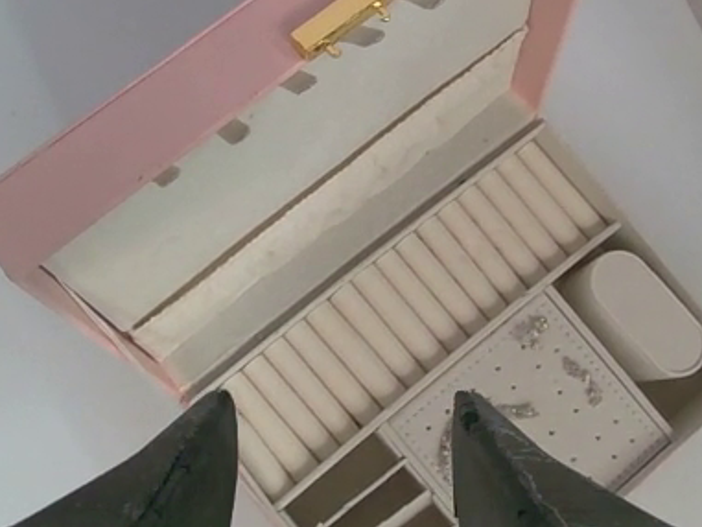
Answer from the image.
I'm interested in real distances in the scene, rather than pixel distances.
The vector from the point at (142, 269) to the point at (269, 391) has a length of 11.7cm.
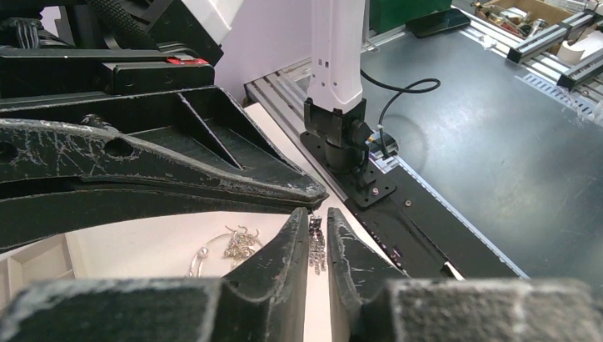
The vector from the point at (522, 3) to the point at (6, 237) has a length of 256.4cm.
